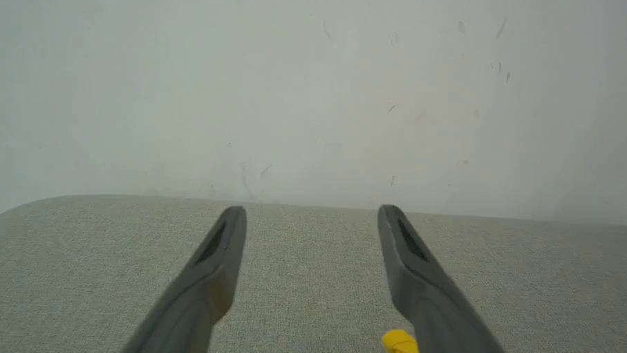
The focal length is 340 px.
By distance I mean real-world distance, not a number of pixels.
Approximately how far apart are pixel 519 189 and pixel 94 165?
2.458ft

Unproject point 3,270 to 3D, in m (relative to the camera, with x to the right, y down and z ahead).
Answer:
(-0.267, 0.081, 0.293)

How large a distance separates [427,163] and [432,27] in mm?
218

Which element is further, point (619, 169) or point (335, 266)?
point (619, 169)

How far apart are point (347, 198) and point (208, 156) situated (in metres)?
0.251

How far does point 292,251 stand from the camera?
13.03 inches

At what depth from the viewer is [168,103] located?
547mm

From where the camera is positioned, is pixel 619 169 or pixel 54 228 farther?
pixel 619 169

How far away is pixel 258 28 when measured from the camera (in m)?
0.498

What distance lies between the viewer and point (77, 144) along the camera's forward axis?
58.0cm

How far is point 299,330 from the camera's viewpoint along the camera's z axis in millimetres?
249

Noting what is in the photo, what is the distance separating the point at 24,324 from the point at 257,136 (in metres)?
0.383

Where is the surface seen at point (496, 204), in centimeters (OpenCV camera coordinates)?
(33.2, 5.1, 60.6)

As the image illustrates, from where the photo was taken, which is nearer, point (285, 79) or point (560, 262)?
point (560, 262)

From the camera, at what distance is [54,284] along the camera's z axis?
27.9 cm

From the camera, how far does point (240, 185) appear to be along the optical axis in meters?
0.604

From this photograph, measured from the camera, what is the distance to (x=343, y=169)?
0.587 meters

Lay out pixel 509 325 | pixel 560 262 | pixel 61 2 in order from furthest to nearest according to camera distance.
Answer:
pixel 61 2 → pixel 560 262 → pixel 509 325

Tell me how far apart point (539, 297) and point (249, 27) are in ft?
1.582

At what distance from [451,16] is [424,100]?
126 mm

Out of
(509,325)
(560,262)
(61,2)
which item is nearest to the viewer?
(509,325)

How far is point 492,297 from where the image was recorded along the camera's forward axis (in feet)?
0.919

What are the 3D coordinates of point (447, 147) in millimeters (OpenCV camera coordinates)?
(225, -49, 563)
